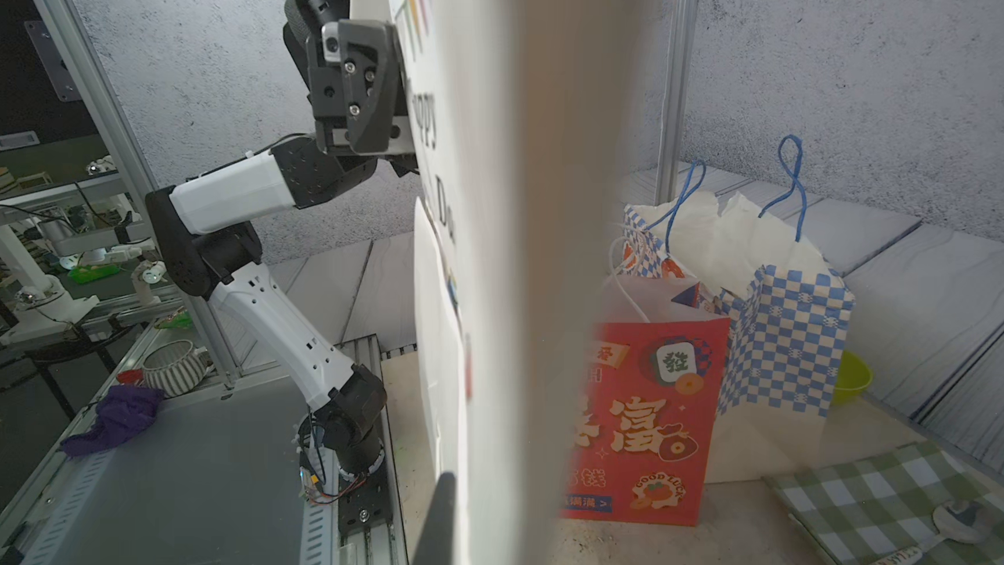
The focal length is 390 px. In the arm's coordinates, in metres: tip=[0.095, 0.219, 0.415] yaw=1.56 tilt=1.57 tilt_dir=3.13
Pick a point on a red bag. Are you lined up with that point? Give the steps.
Red bag: pixel (655, 371)
Spot straight below the gripper: below the image
Error right in the image ≈ 0.163 m
Error up in the image ≈ 0.241 m
Image right, in the arm's axes = (cos(yaw), sin(yaw)) = (cos(1.56), sin(1.56)) = (0.011, 1.000)
Image up, in the arm's axes = (-sin(yaw), cos(yaw)) = (-1.000, 0.011)
Move = error right × image right + error up × image up = 0.163 × (0.011, 1.000) + 0.241 × (-1.000, 0.011) = (-0.239, 0.166) m
Target = tip + move = (0.095, 0.219) + (-0.239, 0.166) = (-0.144, 0.385) m
Length of the move = √((-0.239)² + 0.166²) = 0.291 m
Lined up (within 0.02 m)? 0.291 ≥ 0.02, so no
